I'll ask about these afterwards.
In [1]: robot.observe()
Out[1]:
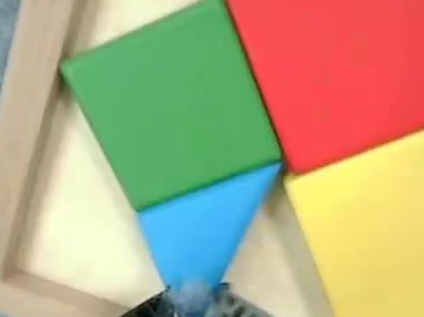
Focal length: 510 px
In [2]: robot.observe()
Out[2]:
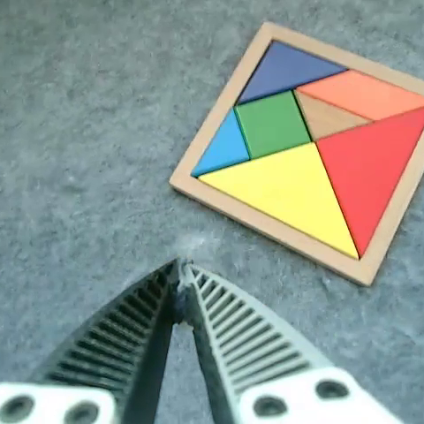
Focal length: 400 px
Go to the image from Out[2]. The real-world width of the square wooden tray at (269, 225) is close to 12 cm.
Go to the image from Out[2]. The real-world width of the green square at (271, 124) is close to 3 cm.
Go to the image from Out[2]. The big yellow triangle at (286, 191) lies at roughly 22 cm from the camera.
